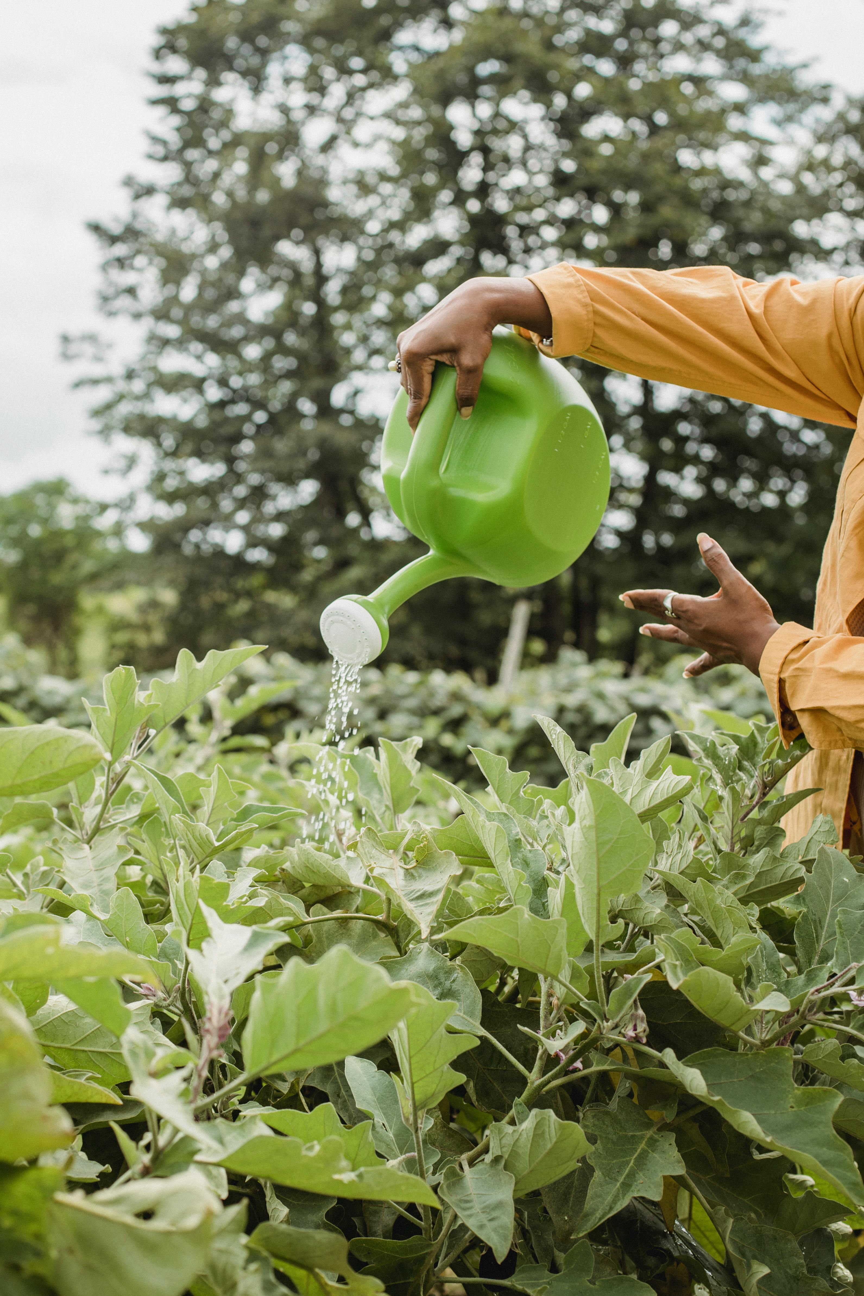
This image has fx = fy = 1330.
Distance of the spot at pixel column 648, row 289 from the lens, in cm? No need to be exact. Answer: 136 cm
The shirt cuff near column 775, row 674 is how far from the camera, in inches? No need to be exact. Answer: 47 in
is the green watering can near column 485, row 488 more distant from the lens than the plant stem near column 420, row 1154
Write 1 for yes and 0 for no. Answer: 1
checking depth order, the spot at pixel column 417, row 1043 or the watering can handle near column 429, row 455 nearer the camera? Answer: the spot at pixel column 417, row 1043
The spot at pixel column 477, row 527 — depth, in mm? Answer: 1330 mm
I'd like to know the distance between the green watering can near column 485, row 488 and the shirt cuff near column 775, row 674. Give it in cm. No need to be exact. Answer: 34 cm
